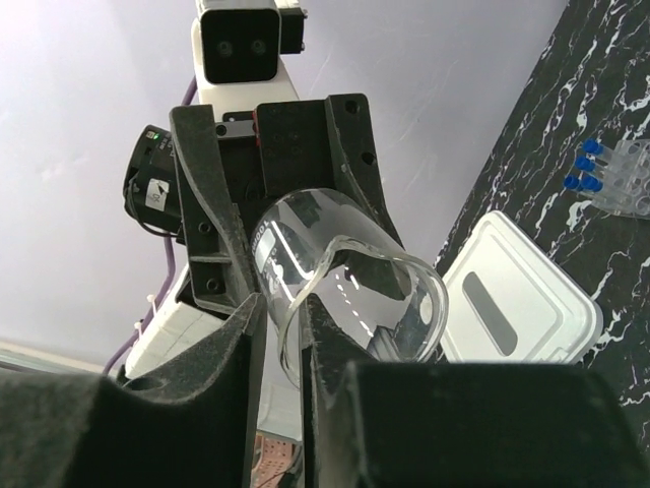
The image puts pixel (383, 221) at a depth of twenty centimetres.
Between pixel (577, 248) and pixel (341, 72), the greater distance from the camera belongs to pixel (341, 72).
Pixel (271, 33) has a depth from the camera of twenty-three centimetres.
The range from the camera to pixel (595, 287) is fifty centimetres.
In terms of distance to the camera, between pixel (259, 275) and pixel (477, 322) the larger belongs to pixel (477, 322).
